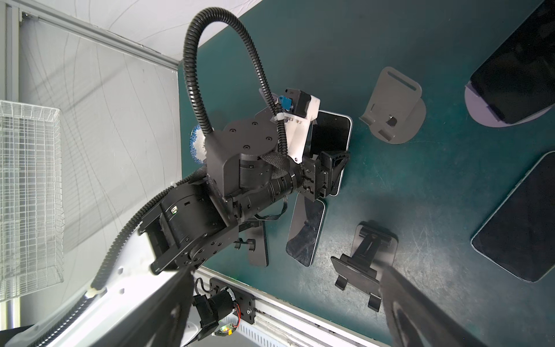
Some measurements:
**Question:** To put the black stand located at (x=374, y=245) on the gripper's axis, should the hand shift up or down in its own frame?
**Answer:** down

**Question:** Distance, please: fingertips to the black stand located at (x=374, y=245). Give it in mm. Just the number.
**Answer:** 269

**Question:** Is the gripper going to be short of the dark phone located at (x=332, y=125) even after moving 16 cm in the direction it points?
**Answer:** yes

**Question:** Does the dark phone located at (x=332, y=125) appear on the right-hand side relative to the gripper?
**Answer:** yes

